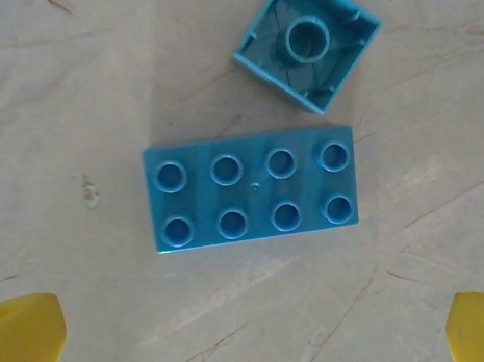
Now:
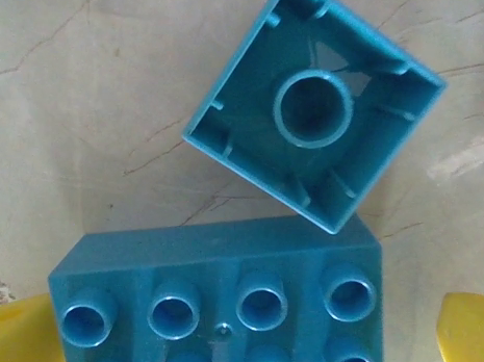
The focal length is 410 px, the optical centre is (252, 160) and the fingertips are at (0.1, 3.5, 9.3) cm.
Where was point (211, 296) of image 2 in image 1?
[248, 163]
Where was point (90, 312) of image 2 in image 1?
[173, 169]
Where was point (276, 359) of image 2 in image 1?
[290, 200]
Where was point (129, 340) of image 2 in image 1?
[194, 196]
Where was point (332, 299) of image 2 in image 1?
[323, 158]
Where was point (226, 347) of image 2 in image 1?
[257, 200]
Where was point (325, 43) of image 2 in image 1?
[309, 9]
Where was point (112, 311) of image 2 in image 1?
[186, 171]
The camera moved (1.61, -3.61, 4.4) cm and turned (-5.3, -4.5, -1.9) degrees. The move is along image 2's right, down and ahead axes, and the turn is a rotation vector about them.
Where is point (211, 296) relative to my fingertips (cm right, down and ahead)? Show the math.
Same point in image 1: (248, 163)
Lens distortion: small
With the camera's turn undone = (248, 163) rotated by (5.3, 4.5, 1.9) degrees = (281, 125)
Parallax in y = 125 - 296 = -171 px
Pixels from centre = 125 - 160 = -35 px
Depth = (focal length * move down - pixels from centre * move ahead) / parallax = (410 * (-3.61) - (-35) * 4.4) / (-171) = (-1480.1 - (-154)) / (-171) = -1326.1 / (-171) = 7.8 cm
Right of the camera = (x - centre x) * depth / focal length = (211 - 252) * 7.8 / 410 = -0.8 cm
Down from the camera = (y - centre y) * depth / focal length = (296 - 160) * 7.8 / 410 = 2.6 cm
Offset = (right, down, depth) - fingertips = (-0.8, 2.6, 7.8) - (0.1, 3.5, 9.3) = (-0.9, -0.9, -1.5) cm
Would the fingertips close on that exact spot? maybe
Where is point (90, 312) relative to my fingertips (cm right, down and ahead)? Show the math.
Same point in image 1: (173, 169)
Lens distortion: small
With the camera's turn undone = (173, 169) rotated by (5.3, 4.5, 1.9) degrees = (206, 129)
Parallax in y = 129 - 312 = -183 px
Pixels from centre = 129 - 160 = -31 px
Depth = (focal length * move down - pixels from centre * move ahead) / parallax = (410 * (-3.61) - (-31) * 4.4) / (-183) = (-1480.1 - (-136.4)) / (-183) = -1343.7 / (-183) = 7.3 cm
Right of the camera = (x - centre x) * depth / focal length = (90 - 252) * 7.3 / 410 = -2.9 cm
Down from the camera = (y - centre y) * depth / focal length = (312 - 160) * 7.3 / 410 = 2.7 cm
Offset = (right, down, depth) - fingertips = (-2.9, 2.7, 7.3) - (0.1, 3.5, 9.3) = (-3.0, -0.8, -2.0) cm
Would the fingertips close on that exact spot? maybe
